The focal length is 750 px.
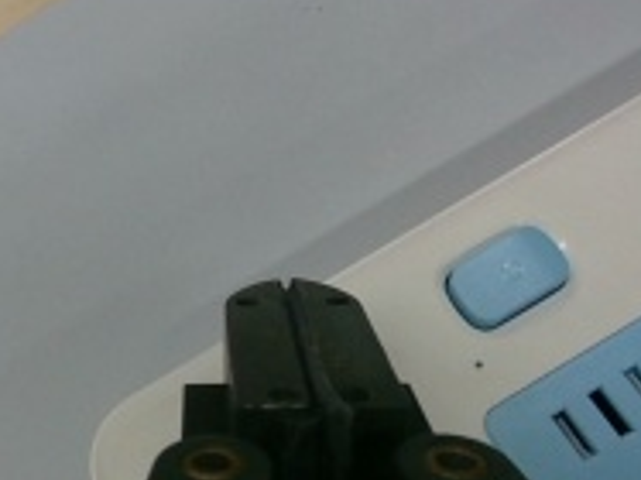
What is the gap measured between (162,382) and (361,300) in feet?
0.114

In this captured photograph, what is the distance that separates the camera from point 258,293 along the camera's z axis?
4.28 inches

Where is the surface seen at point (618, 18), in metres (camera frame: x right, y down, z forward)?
(0.065, -0.049, 0.179)

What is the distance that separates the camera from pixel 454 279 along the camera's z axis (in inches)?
4.77

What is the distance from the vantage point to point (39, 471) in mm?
143

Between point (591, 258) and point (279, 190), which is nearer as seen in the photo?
point (591, 258)

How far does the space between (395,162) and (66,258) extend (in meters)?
0.076

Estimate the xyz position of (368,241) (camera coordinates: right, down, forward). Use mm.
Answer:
(9, 1, 160)

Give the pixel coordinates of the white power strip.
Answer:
(594,310)

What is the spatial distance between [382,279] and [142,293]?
59 millimetres

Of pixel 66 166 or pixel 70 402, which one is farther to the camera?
pixel 66 166

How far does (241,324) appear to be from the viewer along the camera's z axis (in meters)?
0.095

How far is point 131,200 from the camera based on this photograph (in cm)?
16.7

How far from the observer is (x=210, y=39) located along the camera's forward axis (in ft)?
0.603

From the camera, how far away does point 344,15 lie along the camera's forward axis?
7.24 inches

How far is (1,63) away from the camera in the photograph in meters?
0.185

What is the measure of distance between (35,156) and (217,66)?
1.91 inches

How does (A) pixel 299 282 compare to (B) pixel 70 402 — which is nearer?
(A) pixel 299 282
